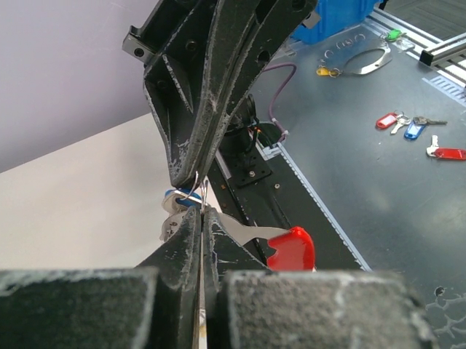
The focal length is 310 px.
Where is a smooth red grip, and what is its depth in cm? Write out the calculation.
Location: (293, 257)
Opposite edges: (274, 249), (313, 248)
Apparent size = sqrt((313 - 274)^2 + (249 - 248)^2) = 39 px
Real size: about 2.1 cm
Depth = focal length * real size / apparent size = 310 * 2.1 / 39 = 16.7 cm
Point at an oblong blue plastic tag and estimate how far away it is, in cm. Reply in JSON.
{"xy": [416, 129], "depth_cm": 57.2}
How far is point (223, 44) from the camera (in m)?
0.152
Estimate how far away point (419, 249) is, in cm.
44.2
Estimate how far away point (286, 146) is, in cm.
62.7
